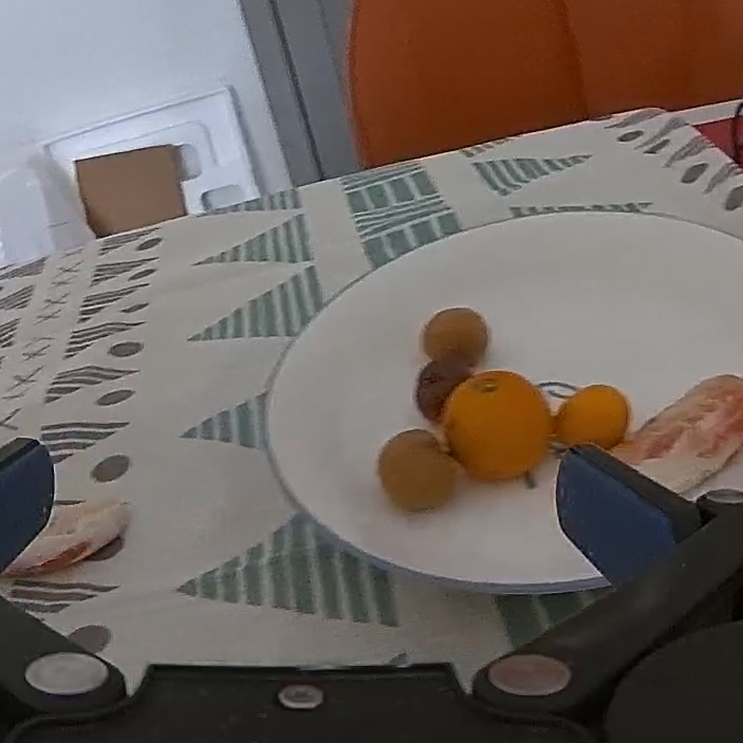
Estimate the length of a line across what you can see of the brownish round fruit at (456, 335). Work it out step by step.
True size ~ 2.7 cm
Edge pixels: (423, 329), (489, 341)
Apparent size = sqrt((489 - 423)**2 + (341 - 329)**2) = 67 px
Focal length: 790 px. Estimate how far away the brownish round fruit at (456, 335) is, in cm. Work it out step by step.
Depth = focal length * true size / apparent size = 790 * 2.7 / 67 = 31.8 cm
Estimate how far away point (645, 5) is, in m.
0.724
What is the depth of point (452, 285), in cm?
34.1
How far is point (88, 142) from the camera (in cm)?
176.1
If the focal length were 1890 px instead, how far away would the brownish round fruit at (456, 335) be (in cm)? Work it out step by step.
Depth = focal length * true size / apparent size = 1890 * 2.7 / 67 = 76.2 cm
